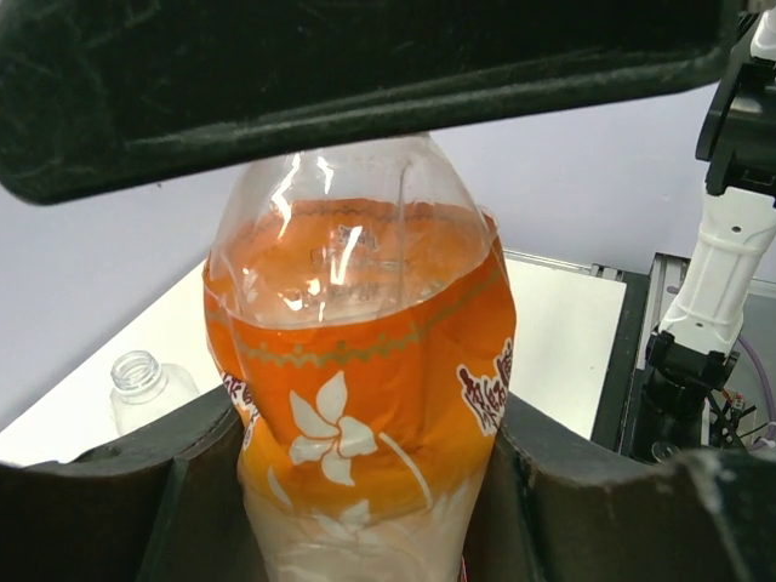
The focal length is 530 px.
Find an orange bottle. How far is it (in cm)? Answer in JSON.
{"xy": [360, 308], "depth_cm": 6.9}
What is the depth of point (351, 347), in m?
0.068
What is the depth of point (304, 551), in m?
0.081
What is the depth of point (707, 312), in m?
0.474
